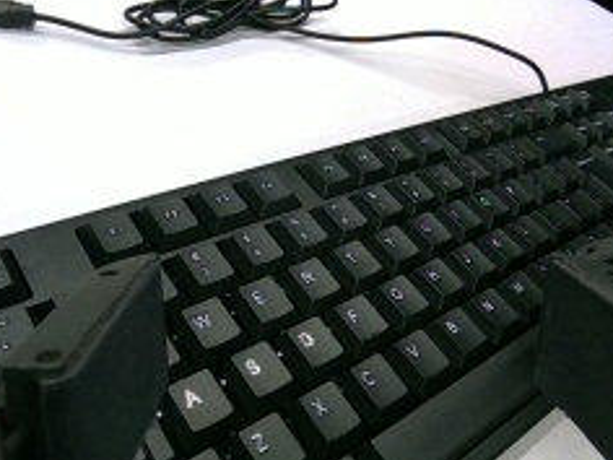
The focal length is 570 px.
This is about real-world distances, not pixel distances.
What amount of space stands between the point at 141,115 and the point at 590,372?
0.217m

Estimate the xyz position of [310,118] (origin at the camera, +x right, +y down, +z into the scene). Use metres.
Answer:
(0.002, -0.056, 0.285)

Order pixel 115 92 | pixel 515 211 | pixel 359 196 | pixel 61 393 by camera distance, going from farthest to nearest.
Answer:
pixel 115 92
pixel 515 211
pixel 359 196
pixel 61 393

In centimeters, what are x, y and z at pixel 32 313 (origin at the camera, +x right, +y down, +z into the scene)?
(-7.3, 2.2, 14.9)

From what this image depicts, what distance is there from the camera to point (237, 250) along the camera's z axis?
0.181 m

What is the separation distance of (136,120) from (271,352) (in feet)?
0.454

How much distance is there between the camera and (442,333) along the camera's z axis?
180 millimetres

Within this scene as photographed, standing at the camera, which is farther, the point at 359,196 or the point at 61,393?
the point at 359,196

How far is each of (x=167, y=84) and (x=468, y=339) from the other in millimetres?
185

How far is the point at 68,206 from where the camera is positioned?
0.670 ft

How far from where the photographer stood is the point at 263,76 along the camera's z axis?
30.1cm

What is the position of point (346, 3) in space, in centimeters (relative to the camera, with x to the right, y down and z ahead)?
(2.8, -15.7, 39.7)

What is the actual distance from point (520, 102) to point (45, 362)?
0.975 ft

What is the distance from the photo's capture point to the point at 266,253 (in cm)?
18.1

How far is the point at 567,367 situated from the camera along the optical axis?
0.091 m

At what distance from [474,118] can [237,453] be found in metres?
0.205

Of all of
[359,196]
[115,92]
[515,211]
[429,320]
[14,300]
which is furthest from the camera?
[115,92]

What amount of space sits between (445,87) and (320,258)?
198mm

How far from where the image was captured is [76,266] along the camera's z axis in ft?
0.536

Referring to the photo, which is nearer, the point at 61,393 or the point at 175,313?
the point at 61,393

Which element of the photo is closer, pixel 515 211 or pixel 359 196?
pixel 359 196

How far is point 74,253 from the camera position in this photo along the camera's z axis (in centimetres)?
16.6

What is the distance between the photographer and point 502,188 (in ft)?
0.803
